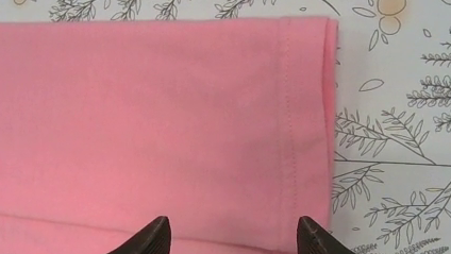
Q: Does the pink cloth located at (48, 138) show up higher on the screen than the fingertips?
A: yes
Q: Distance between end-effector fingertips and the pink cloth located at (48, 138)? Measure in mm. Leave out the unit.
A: 147
